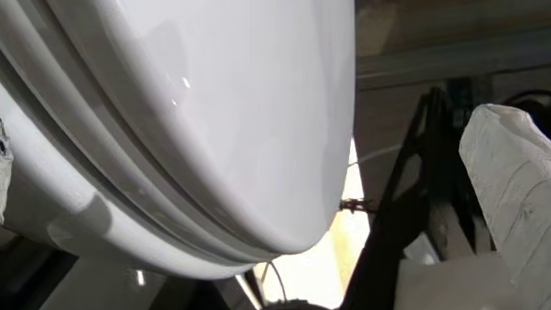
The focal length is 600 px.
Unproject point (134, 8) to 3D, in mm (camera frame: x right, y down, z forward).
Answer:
(-33, -35, 140)

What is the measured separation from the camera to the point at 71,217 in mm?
170

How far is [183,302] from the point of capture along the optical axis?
567 millimetres

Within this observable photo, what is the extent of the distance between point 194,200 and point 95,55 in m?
0.07

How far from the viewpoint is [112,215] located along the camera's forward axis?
17.7 centimetres

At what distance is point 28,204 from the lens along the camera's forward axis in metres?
0.17

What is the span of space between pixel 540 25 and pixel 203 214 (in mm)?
910

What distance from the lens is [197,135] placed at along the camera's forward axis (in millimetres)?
168

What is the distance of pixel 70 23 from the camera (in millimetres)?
132

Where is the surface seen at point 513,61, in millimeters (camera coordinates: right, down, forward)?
(355, -141, 979)

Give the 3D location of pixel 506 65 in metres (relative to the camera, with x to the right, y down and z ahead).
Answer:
(0.346, -0.137, 0.983)

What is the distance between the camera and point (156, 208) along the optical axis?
0.605ft

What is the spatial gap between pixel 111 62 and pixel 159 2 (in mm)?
23

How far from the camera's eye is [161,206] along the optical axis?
0.18 metres

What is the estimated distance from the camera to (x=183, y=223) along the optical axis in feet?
0.64
